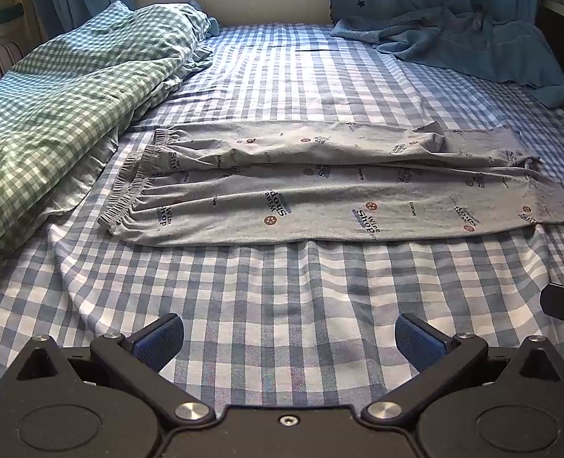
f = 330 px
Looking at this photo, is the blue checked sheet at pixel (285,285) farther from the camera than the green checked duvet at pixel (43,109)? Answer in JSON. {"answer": false}
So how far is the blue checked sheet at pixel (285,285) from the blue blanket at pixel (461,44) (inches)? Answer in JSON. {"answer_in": 45.8}
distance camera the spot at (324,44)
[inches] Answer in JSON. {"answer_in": 38.6}
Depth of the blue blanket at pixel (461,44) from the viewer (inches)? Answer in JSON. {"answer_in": 37.6}
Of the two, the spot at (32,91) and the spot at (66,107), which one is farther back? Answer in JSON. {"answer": "spot at (32,91)"}
